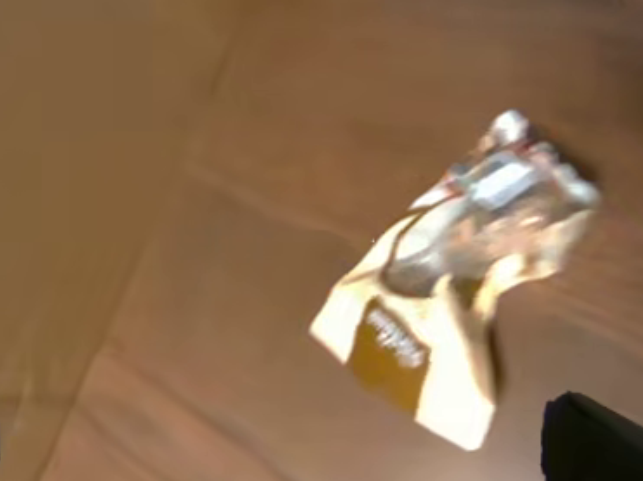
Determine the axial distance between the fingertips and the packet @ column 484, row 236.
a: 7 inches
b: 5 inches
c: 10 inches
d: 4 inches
c

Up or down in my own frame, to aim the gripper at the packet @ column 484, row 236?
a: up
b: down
b

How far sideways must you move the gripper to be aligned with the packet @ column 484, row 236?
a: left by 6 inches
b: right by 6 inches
b

